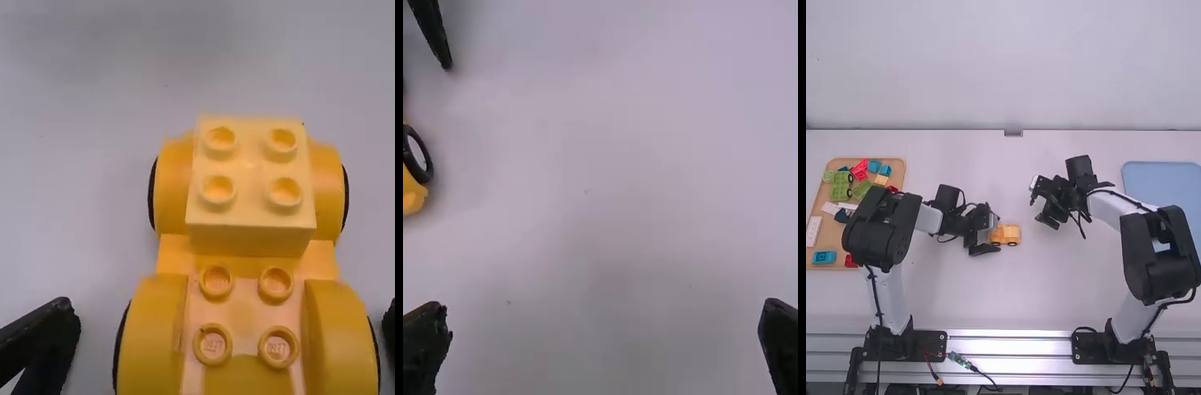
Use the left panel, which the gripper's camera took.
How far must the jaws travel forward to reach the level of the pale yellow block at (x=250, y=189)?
0.2 inches
